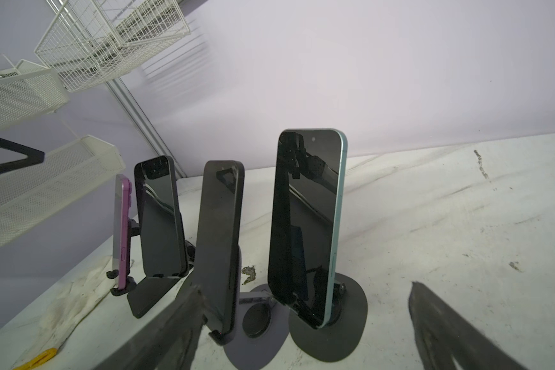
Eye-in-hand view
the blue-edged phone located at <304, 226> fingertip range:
8.4 cm
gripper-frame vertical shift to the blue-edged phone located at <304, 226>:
down by 2.8 cm
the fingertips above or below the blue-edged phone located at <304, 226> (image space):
below
